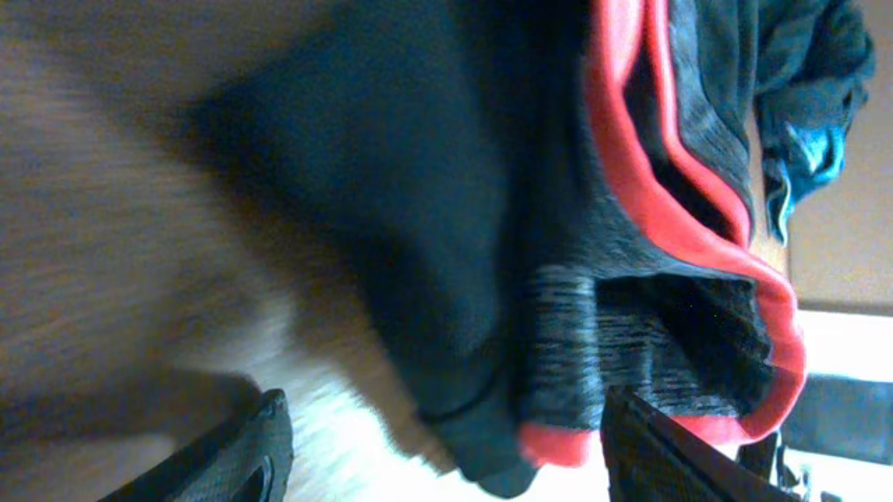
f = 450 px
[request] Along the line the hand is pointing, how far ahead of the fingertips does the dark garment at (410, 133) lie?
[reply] 2.5 centimeters
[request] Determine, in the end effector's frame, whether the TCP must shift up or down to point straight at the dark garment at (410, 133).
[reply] up
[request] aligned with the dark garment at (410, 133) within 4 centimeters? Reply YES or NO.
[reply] NO
